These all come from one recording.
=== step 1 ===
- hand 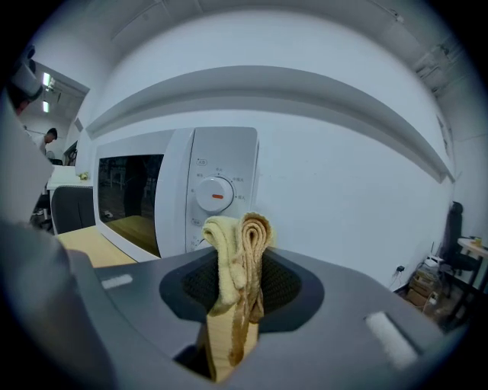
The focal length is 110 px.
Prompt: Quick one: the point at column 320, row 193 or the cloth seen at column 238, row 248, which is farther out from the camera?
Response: point at column 320, row 193

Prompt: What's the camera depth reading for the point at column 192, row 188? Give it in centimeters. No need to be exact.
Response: 13

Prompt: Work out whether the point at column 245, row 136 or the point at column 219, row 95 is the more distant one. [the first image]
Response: point at column 219, row 95

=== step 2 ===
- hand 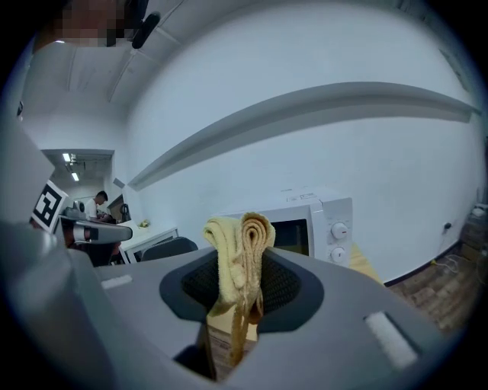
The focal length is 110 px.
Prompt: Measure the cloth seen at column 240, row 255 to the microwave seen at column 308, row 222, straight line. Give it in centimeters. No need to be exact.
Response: 25

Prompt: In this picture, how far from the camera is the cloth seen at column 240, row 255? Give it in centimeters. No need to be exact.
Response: 8

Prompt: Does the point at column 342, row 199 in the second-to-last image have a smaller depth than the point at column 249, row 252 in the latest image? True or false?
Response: False

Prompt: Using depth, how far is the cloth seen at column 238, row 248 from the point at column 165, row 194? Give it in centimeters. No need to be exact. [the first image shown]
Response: 10

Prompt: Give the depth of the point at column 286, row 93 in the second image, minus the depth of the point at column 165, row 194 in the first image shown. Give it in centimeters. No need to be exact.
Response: 35

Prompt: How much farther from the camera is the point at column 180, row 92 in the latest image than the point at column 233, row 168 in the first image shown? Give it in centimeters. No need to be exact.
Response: 60

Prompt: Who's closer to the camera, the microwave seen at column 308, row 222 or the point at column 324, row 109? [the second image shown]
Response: microwave seen at column 308, row 222

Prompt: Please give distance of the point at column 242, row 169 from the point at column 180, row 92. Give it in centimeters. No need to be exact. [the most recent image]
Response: 88

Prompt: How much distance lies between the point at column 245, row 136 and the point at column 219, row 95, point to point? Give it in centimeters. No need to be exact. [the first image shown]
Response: 68

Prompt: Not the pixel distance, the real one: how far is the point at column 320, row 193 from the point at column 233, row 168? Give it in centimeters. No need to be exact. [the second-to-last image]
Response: 53

